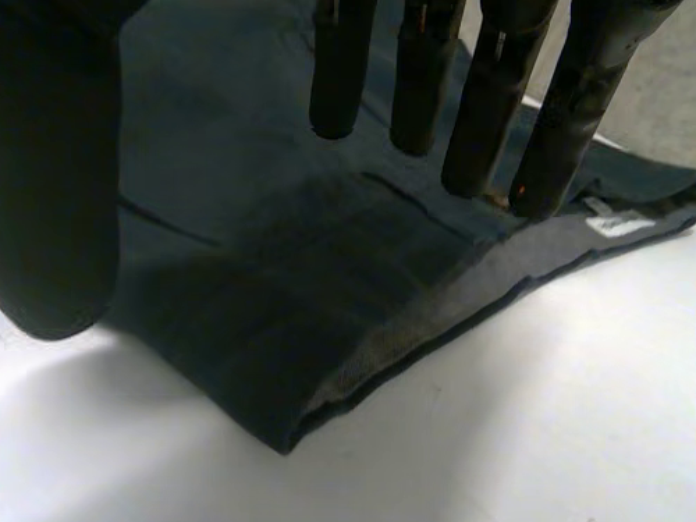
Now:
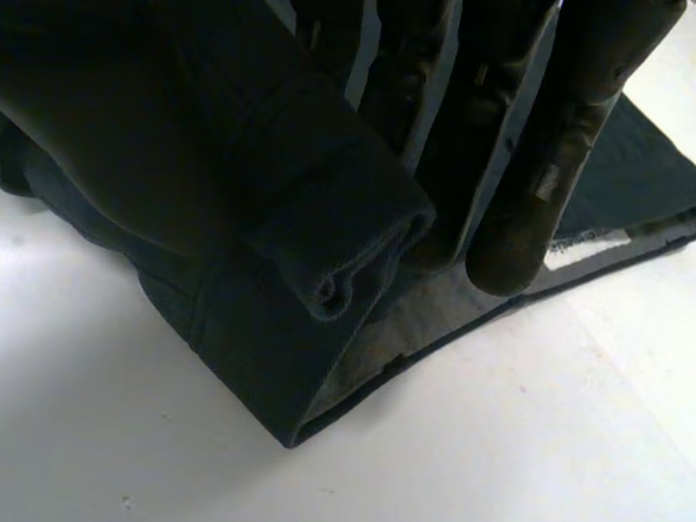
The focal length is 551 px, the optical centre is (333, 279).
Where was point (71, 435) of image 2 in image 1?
out of view
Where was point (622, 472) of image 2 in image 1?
out of view
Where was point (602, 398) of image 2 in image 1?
out of view
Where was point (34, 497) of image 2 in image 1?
out of view
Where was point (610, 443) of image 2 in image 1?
out of view
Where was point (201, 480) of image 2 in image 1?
out of view
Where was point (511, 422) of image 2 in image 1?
out of view
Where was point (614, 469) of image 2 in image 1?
out of view
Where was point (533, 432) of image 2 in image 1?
out of view
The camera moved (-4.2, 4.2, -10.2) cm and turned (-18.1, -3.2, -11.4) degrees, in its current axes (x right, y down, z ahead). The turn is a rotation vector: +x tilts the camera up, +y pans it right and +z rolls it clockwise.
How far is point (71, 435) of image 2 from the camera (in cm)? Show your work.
In image 1: out of view, so can't triangulate
Depth by eye ≈ 14.0 cm
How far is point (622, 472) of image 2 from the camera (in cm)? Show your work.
In image 1: out of view, so can't triangulate
Depth by eye ≈ 20.4 cm
